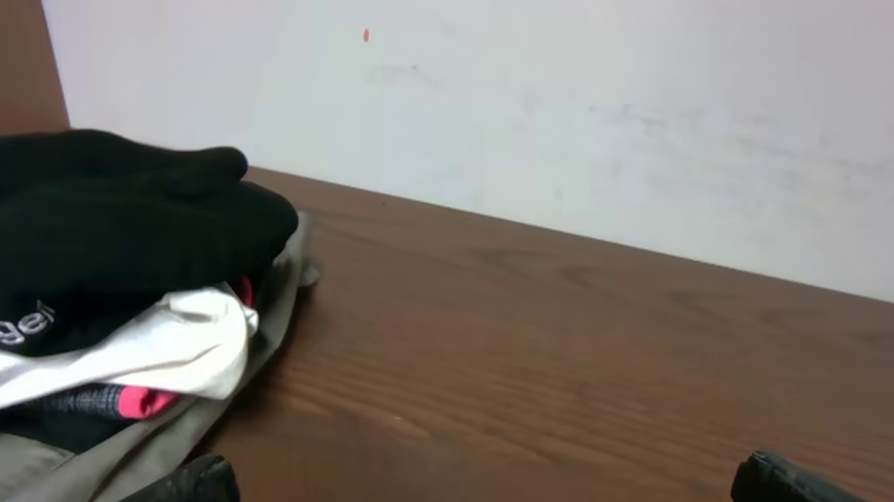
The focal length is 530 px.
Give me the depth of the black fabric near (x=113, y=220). About 21.9 centimeters from the camera.
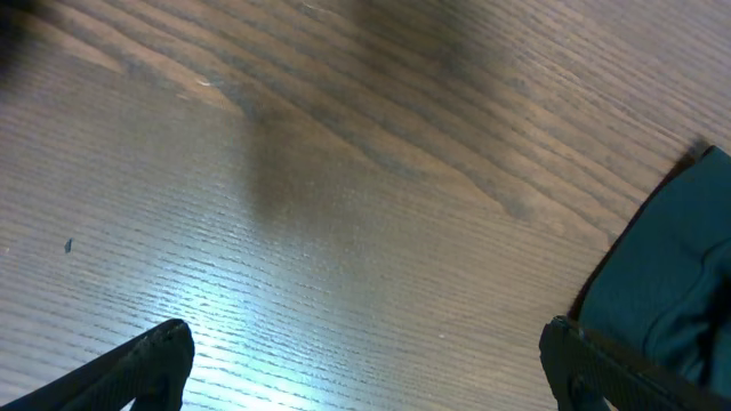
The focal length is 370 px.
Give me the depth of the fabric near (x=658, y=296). About 24.9 centimeters from the camera.
